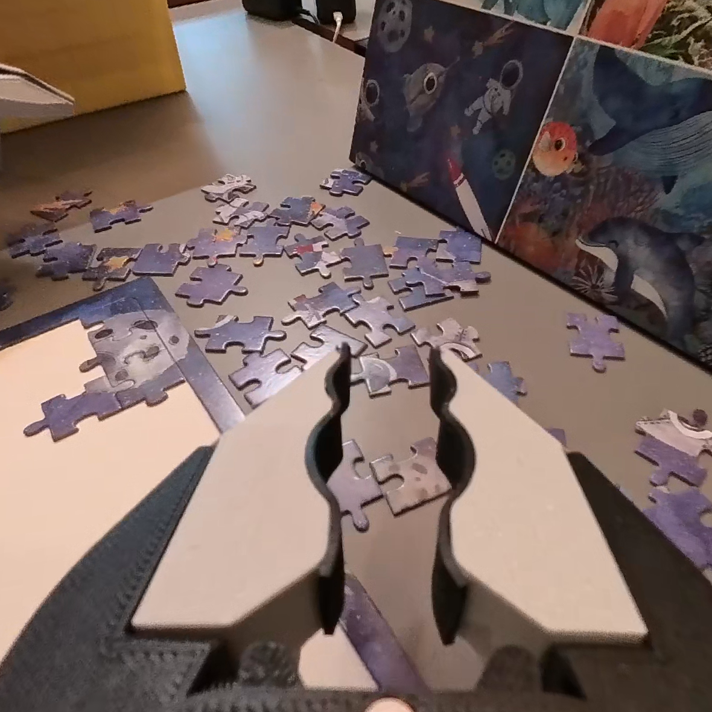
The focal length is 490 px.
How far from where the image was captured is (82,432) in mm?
236

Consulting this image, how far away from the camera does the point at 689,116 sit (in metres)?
0.217

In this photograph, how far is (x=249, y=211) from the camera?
14.11 inches

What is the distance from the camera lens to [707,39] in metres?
0.207

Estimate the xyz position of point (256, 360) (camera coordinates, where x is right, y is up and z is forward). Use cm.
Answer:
(-5.0, -0.4, 25.9)

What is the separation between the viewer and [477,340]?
257 millimetres

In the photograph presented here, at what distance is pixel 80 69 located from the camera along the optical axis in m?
0.465

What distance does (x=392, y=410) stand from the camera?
0.755 ft

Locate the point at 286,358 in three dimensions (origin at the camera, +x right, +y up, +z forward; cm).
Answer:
(-3.5, -0.3, 25.8)

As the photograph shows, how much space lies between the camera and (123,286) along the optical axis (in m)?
0.310

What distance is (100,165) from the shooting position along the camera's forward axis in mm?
422

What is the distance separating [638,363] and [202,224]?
289mm

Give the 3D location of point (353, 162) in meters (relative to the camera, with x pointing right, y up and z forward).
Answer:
(0.001, 0.146, 0.389)

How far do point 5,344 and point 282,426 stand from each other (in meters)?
0.253
